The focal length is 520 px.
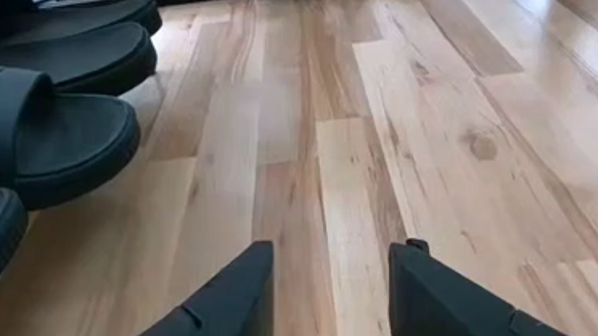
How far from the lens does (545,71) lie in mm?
439

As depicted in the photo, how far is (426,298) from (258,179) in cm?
28.5

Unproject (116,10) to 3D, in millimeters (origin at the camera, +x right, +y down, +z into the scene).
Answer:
(-157, -135, 446)

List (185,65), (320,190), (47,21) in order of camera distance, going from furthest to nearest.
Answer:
(185,65)
(47,21)
(320,190)

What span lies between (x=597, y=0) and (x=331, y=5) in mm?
287

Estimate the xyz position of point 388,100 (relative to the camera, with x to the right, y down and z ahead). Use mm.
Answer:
(73, -55, 430)

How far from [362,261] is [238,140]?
16.0cm

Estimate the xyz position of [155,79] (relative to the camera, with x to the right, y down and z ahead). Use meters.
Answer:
(-0.143, -0.088, 0.517)

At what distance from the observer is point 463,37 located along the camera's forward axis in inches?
20.24

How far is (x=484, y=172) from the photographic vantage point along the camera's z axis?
1.113 feet

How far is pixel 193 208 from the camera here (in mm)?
343

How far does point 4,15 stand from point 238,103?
22.9cm

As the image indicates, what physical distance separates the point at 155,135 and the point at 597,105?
13.47 inches

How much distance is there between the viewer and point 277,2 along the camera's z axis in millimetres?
673

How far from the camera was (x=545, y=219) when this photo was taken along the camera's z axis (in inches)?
11.78

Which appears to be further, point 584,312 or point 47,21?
point 47,21

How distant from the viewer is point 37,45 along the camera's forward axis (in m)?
0.407

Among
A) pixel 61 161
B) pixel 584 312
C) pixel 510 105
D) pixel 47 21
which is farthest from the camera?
pixel 47 21

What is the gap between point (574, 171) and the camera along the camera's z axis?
0.330m

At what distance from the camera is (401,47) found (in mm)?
511

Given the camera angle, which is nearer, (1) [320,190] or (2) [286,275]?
(2) [286,275]

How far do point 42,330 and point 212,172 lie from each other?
151mm

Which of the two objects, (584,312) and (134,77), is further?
(134,77)
